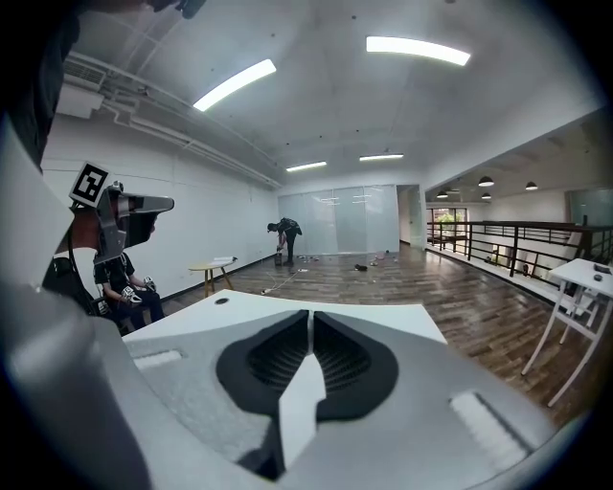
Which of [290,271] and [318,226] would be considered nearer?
[290,271]

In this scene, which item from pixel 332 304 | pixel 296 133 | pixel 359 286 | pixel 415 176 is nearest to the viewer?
pixel 332 304

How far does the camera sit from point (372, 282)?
2212mm

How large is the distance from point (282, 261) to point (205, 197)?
2540 millimetres

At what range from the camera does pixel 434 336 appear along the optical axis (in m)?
0.251

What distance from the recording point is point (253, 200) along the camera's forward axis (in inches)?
153.24

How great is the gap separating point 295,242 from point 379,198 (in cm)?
307.7

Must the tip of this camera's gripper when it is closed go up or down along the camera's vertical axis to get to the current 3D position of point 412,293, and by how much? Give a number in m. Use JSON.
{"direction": "down", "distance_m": 0.629}

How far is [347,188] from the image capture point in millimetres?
4330

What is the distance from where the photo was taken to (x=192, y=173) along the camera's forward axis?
2.123 metres

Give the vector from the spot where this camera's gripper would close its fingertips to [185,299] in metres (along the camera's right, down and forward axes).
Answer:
(-2.044, 0.850, 1.709)

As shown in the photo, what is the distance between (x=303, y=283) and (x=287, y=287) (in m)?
0.277

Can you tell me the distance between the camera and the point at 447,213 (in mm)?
3887

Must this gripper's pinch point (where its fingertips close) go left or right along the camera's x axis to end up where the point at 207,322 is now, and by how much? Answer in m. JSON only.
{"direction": "left", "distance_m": 0.327}

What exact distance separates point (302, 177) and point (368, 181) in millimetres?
2146

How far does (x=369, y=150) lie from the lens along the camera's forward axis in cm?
387.6

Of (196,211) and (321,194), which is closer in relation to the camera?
(196,211)

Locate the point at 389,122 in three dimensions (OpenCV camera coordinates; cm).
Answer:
(179.8, -285.5, 259.8)

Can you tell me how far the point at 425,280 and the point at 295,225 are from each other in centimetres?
295.8

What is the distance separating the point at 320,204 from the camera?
181.24 inches

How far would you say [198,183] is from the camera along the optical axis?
2272mm

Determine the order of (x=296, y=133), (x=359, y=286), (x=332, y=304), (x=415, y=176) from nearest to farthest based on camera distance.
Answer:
(x=332, y=304), (x=359, y=286), (x=296, y=133), (x=415, y=176)

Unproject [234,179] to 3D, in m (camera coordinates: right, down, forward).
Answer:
(-1.949, -1.582, 3.186)

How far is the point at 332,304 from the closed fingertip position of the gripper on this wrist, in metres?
0.400

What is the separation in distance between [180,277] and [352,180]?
4.906 m

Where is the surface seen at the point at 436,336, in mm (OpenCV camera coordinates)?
(295, 224, 249)

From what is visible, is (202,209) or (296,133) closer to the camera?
(202,209)
